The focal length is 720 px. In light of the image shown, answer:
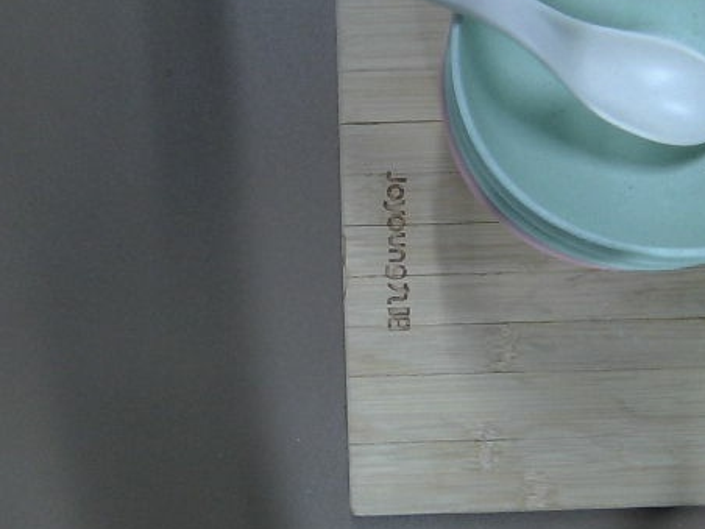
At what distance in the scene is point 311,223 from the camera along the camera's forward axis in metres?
0.334

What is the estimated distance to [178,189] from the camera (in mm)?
335

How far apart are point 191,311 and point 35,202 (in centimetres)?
8.8

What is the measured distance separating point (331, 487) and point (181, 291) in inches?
4.57

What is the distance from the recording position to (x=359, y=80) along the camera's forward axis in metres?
0.327

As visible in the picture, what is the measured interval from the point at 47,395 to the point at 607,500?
26.6 cm

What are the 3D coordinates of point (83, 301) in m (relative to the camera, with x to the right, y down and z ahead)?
(-0.125, 0.018, 0.335)

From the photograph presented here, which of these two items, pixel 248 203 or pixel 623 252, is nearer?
pixel 623 252

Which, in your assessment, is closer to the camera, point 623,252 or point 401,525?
point 623,252

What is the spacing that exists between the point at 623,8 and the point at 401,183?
11.3cm

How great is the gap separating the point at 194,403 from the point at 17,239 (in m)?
0.111

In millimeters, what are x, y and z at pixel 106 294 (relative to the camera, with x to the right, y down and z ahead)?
(-114, 14, 335)

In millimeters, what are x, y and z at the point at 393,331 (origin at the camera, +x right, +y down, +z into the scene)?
(19, 31, 328)

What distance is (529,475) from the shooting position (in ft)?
1.080

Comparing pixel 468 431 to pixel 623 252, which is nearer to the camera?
pixel 623 252

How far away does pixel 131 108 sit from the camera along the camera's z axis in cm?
33.4

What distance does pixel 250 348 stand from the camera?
1.100 ft

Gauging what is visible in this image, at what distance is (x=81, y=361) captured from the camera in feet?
1.102

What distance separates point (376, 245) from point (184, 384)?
11.1 centimetres

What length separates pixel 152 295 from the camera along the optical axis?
33.5 cm

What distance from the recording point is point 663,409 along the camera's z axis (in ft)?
1.081
